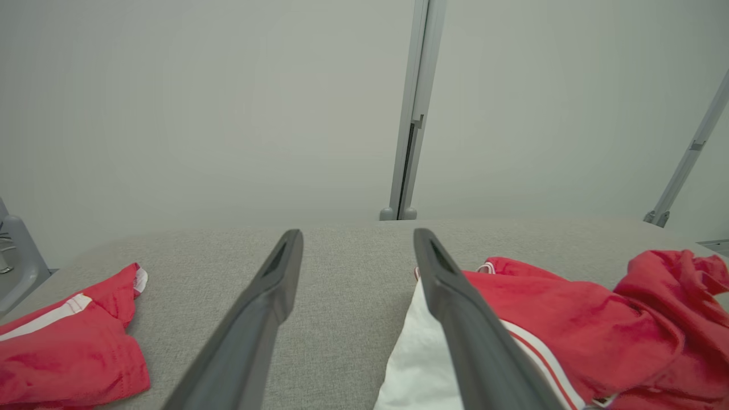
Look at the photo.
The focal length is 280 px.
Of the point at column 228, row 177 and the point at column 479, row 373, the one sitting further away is the point at column 228, row 177.
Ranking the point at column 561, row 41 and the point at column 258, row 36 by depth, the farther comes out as the point at column 561, row 41.
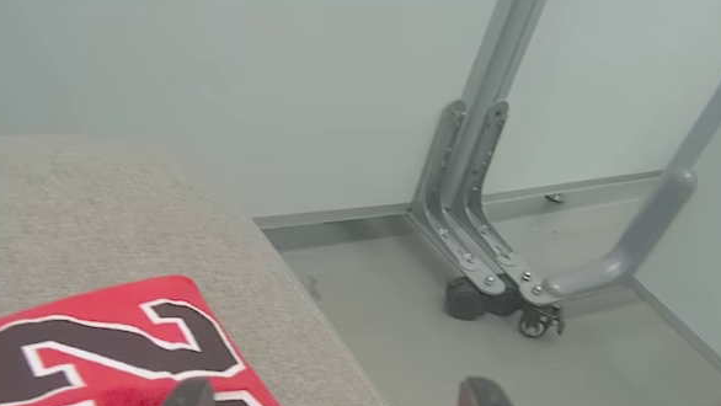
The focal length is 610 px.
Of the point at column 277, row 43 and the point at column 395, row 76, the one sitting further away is the point at column 395, row 76.
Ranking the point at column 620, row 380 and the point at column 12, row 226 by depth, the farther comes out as the point at column 620, row 380.
